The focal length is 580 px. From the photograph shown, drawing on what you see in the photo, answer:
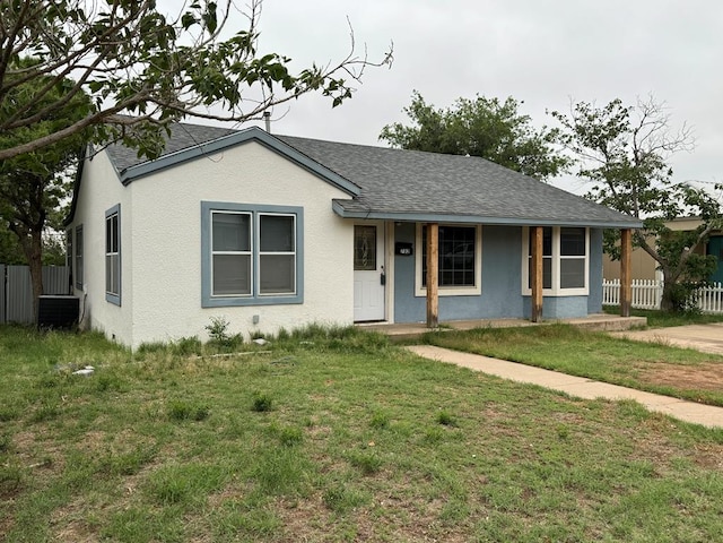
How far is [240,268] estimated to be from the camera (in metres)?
9.79

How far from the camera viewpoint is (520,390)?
6.67m

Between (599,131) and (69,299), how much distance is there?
1524 centimetres

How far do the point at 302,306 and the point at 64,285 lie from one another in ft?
29.4

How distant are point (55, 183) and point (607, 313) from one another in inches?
587

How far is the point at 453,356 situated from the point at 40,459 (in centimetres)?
612

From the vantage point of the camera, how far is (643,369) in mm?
8148

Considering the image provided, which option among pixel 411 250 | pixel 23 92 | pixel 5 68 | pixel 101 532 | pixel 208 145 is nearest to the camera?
pixel 101 532

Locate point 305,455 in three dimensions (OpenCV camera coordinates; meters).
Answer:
(-0.42, 1.38, 4.39)

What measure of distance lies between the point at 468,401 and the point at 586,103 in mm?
14596

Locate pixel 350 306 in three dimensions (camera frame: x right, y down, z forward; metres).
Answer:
(-0.20, 0.63, 10.71)

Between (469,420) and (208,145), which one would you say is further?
(208,145)

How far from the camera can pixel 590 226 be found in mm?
13344

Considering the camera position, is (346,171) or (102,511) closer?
(102,511)

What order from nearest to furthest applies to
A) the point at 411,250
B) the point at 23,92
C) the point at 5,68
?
the point at 5,68 → the point at 23,92 → the point at 411,250

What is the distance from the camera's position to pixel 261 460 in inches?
167

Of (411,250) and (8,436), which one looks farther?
(411,250)

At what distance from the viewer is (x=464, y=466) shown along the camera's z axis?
4.23 m

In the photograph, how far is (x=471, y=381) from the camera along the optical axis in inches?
279

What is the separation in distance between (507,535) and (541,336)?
8.39 m

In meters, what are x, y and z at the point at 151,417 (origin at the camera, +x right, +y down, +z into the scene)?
(-1.93, 1.35, 5.38)

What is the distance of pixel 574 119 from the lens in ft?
59.5

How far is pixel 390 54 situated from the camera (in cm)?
466
